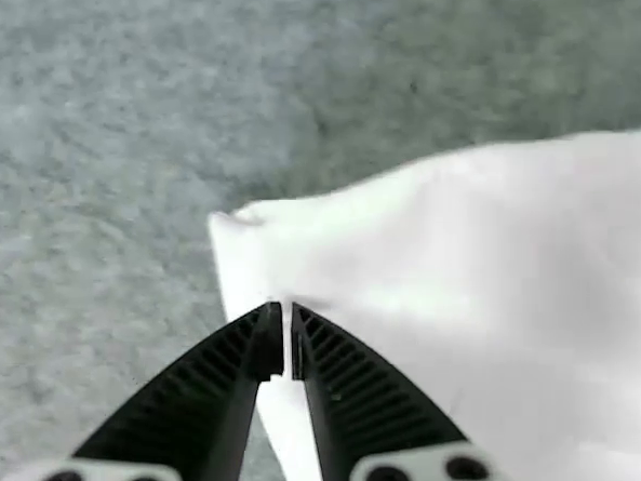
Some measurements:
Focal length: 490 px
Operator: What's the range from the camera to point [32, 146], in centimetres?
Robot: 13.8 cm
Operator: How much distance separates the camera from point [621, 359], in centimetres?
Robot: 15.5 cm
Operator: Identify whichever of point [128, 289] and point [394, 450] lies farther from the camera.
Robot: point [128, 289]
